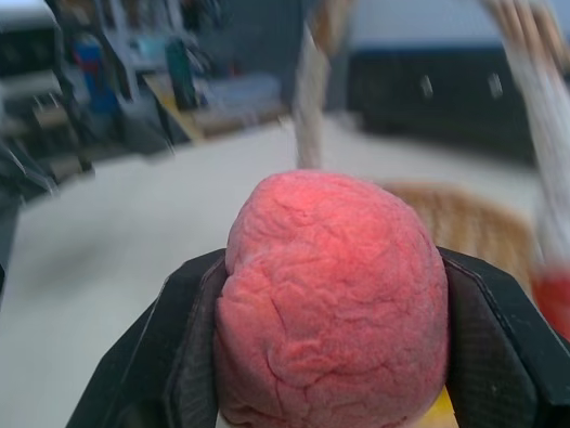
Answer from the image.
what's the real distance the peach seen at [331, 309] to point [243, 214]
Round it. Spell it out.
Three centimetres.
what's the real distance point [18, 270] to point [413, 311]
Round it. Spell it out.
Forty-four centimetres.
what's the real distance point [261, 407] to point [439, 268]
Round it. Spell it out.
Four centimetres.
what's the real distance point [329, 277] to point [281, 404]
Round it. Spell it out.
Two centimetres.
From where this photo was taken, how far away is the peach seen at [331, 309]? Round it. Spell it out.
Seven centimetres.
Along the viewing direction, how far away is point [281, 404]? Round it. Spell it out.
Seven centimetres.
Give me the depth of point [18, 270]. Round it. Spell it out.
Forty-one centimetres.
